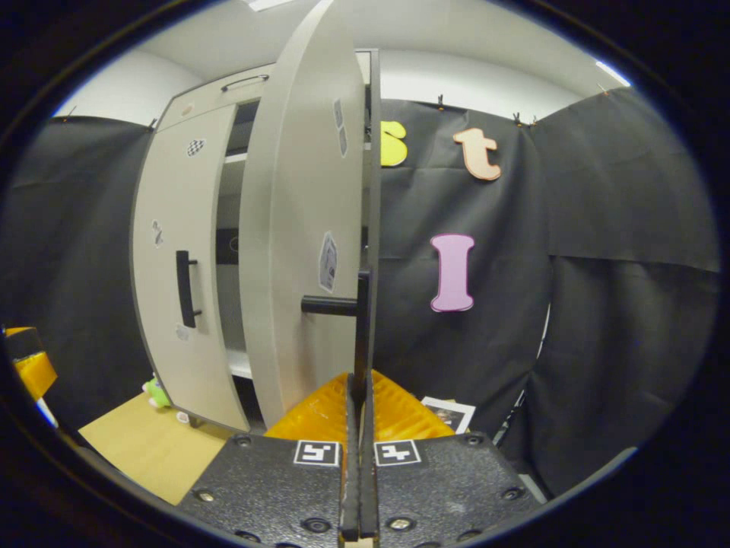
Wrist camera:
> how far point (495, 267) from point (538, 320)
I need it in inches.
Around 14 inches.
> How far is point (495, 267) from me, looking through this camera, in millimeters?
Around 856 millimeters.
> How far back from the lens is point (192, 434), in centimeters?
Around 45 centimeters.
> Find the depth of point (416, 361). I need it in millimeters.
Around 903 millimeters.
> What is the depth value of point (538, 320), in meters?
Around 0.85 meters.
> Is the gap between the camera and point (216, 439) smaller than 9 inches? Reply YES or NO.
NO.
